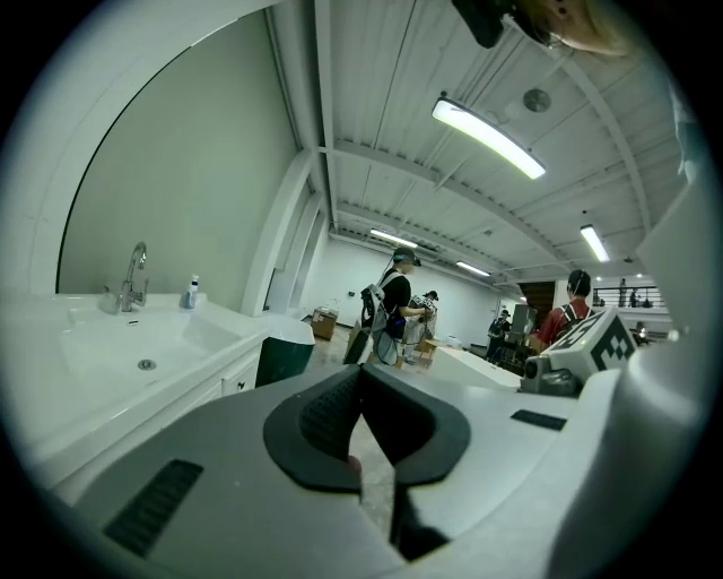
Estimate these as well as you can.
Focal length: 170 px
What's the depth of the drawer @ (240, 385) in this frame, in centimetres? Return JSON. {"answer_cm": 59.5}
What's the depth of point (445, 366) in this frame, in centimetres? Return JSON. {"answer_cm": 221.4}
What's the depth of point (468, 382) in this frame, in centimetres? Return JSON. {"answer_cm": 168.9}
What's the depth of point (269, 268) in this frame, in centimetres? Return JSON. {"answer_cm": 171.2}
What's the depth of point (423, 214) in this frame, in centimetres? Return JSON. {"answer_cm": 301.7}
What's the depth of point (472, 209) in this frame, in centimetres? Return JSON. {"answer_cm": 235.1}
